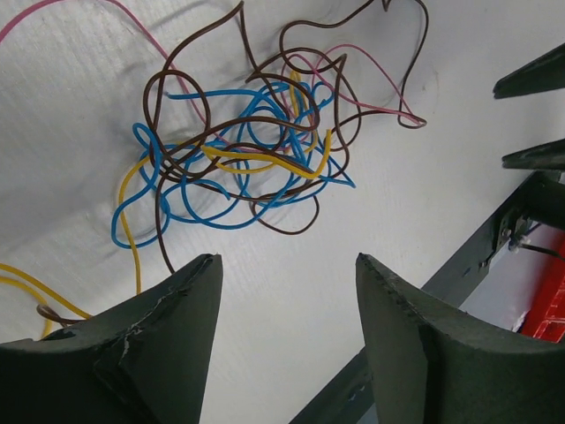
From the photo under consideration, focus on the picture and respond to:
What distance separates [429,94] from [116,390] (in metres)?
0.286

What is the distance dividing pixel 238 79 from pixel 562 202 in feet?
1.663

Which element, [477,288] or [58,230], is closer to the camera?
[58,230]

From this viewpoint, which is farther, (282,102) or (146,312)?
(282,102)

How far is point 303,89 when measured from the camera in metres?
0.193

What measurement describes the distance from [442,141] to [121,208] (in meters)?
0.268

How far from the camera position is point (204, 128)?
0.591 ft

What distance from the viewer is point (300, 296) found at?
281 mm

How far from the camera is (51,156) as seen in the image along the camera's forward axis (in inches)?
5.75

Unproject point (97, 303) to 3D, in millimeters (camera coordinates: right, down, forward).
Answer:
(-87, 43, 181)

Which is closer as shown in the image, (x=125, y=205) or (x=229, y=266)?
(x=125, y=205)

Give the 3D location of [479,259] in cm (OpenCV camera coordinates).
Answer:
(26.9, 6.4, 51.3)

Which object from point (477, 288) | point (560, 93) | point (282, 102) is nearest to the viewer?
point (282, 102)

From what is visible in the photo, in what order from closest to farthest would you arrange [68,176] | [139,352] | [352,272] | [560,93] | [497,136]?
[139,352], [68,176], [352,272], [497,136], [560,93]

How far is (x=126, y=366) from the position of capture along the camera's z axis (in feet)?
0.216

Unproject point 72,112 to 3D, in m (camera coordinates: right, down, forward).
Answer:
(-0.078, -0.037, 0.145)

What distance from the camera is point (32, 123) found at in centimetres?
13.8

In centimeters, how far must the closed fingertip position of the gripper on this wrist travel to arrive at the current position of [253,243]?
8.3

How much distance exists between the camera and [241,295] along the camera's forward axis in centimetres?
24.1

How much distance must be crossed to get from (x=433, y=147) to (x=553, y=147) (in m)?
0.147

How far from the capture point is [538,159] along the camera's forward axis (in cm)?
18.0

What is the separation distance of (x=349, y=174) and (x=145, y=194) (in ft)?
0.456

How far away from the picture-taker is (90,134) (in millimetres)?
152

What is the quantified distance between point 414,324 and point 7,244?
150 mm

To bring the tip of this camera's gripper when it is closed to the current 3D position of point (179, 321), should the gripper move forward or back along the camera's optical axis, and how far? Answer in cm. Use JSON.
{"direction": "back", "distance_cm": 5.4}

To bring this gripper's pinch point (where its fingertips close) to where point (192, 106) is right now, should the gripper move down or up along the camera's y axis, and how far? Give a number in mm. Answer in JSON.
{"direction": "up", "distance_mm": 67}

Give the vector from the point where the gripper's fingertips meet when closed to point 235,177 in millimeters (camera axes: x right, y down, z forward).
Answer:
(-27, -38, 54)
